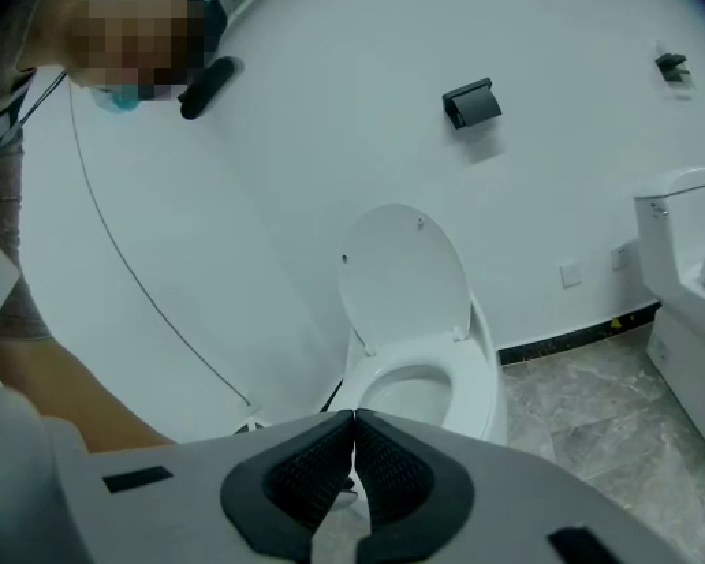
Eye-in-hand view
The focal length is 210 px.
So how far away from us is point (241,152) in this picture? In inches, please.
Around 40.3 inches.
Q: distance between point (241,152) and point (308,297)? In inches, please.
Around 36.9 inches.
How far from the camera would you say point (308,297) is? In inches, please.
Around 45.2 inches.
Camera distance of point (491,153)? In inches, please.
Around 23.3 inches.
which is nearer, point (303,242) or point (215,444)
Point (215,444).
